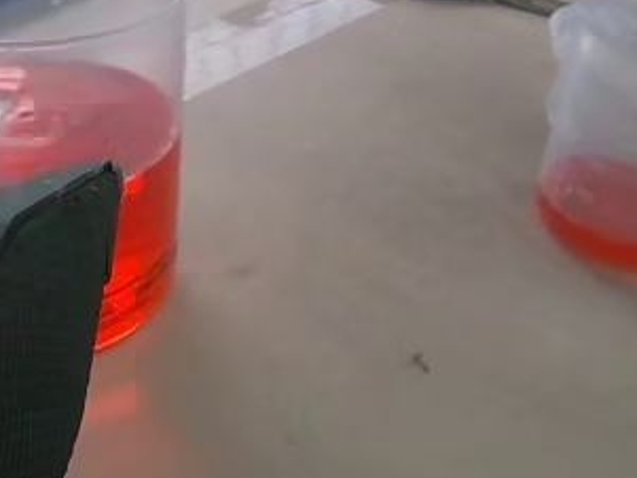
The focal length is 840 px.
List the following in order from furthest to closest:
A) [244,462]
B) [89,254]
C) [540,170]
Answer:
[540,170] > [244,462] > [89,254]

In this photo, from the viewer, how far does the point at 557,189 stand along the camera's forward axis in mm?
297

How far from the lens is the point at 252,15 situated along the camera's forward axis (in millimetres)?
440

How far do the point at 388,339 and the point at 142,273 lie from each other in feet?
0.243

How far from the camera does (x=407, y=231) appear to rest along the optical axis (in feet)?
0.983

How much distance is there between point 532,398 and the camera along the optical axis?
9.43 inches

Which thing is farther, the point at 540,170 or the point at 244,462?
the point at 540,170

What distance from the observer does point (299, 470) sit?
213mm

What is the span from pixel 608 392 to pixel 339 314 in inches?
3.18

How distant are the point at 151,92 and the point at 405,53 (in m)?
0.228

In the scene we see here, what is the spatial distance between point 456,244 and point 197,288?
92 millimetres

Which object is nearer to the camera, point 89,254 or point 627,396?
point 89,254

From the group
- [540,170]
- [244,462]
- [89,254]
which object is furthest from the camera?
[540,170]

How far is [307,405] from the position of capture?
0.229m

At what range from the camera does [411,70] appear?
1.318 ft

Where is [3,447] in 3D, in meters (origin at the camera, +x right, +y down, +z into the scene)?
(-0.025, 0.017, 0.070)

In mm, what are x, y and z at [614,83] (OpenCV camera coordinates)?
(98, -51, 273)

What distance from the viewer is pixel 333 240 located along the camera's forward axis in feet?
0.952

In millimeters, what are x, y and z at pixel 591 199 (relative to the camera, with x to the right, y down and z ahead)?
(95, -14, 289)

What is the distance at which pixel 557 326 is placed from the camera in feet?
0.874

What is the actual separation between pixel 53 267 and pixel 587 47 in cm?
24.2

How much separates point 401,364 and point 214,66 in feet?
0.644
